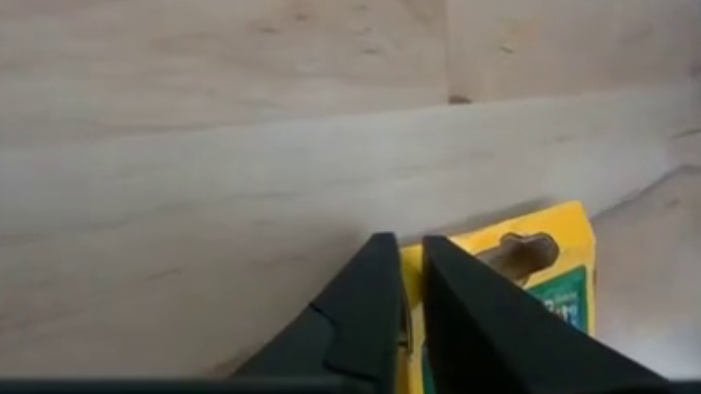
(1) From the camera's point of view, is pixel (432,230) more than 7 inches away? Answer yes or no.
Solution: no
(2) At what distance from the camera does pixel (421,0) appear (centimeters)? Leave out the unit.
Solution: 11.4
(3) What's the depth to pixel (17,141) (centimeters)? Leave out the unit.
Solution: 7.0
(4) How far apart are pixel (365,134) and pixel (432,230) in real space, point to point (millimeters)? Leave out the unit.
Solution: 28
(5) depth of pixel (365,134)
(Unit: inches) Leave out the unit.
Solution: 4.2
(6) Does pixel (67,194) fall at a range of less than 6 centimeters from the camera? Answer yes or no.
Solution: no
